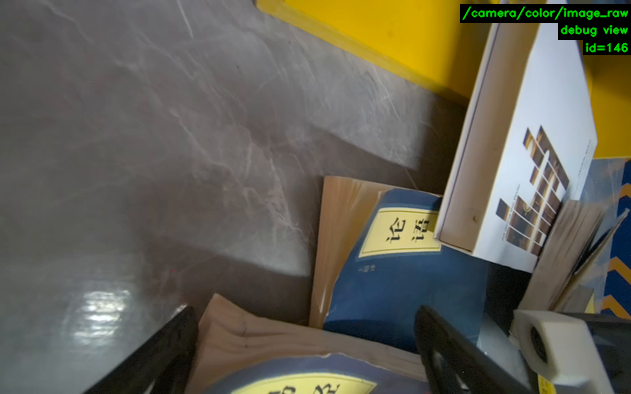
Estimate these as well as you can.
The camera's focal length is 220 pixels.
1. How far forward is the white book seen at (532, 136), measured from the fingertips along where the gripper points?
0.092 m
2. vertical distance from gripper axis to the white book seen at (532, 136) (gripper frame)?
up 0.052 m
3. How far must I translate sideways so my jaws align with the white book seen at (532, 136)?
right 0.159 m
